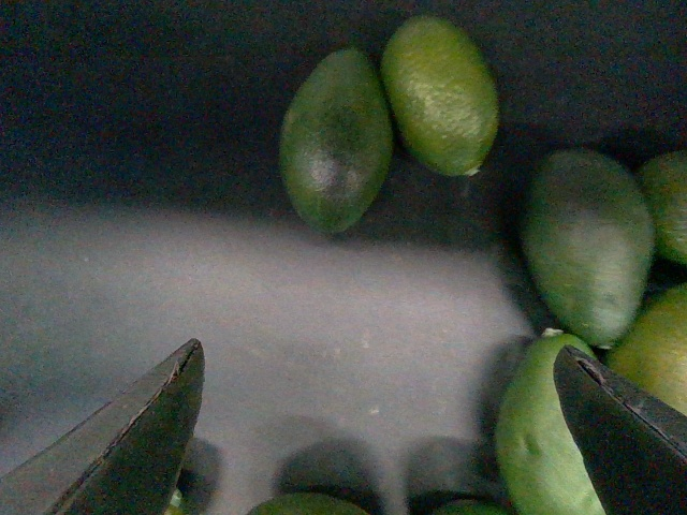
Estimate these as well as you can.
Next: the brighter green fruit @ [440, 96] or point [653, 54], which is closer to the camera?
brighter green fruit @ [440, 96]

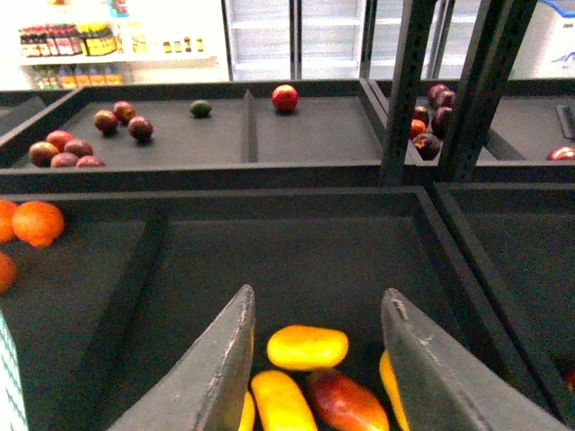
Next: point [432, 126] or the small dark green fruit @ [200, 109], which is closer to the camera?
point [432, 126]

